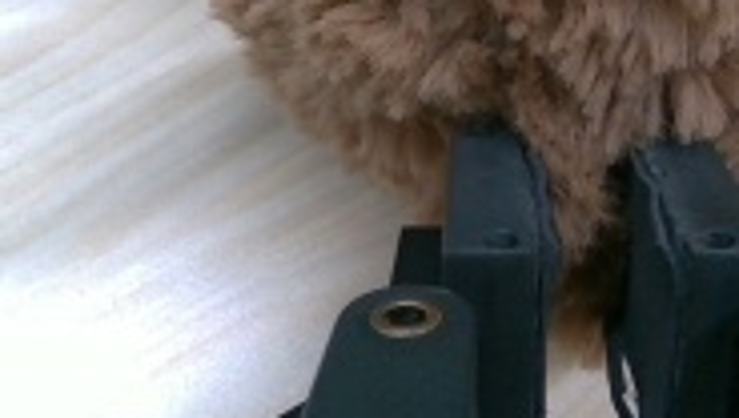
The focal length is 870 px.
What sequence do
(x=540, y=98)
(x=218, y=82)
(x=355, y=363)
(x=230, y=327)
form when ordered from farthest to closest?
(x=218, y=82), (x=230, y=327), (x=540, y=98), (x=355, y=363)

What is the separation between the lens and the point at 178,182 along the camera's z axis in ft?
0.610

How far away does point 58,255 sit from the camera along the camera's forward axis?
179 millimetres

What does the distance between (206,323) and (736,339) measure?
0.115 m

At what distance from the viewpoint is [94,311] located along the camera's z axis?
17.3 cm

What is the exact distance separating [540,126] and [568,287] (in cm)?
2.0

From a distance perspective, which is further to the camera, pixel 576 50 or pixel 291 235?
pixel 291 235

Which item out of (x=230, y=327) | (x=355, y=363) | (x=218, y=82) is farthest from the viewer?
(x=218, y=82)

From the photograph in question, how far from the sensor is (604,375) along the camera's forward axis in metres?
0.161

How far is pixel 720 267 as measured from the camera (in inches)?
2.89

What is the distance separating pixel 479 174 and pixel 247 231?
97 mm

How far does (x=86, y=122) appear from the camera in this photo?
0.194m

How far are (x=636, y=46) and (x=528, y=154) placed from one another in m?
0.016

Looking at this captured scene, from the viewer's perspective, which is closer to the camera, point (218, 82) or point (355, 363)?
point (355, 363)

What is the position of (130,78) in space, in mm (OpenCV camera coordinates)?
(-52, -29, 199)

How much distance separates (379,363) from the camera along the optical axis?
6.9cm

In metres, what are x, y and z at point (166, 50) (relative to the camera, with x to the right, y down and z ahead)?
(-0.045, -0.036, 0.203)

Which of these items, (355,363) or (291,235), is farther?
(291,235)

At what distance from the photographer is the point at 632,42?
0.286 feet

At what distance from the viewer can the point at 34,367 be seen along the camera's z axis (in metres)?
0.169

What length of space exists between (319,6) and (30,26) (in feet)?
0.439

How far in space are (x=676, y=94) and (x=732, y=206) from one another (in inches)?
0.64

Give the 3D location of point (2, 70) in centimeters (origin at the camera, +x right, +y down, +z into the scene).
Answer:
(-7.9, -3.1, 20.2)
